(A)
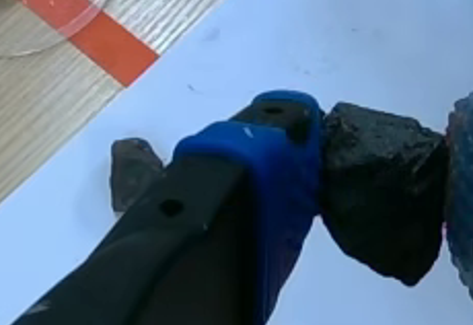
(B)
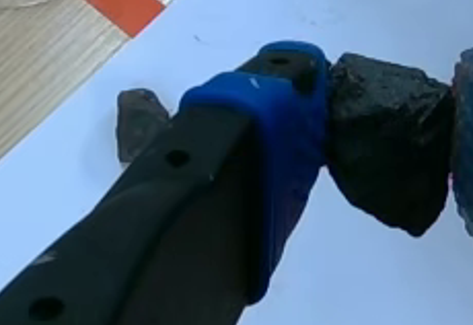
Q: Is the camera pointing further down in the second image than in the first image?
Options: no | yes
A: yes
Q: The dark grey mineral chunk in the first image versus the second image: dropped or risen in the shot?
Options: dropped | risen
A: dropped
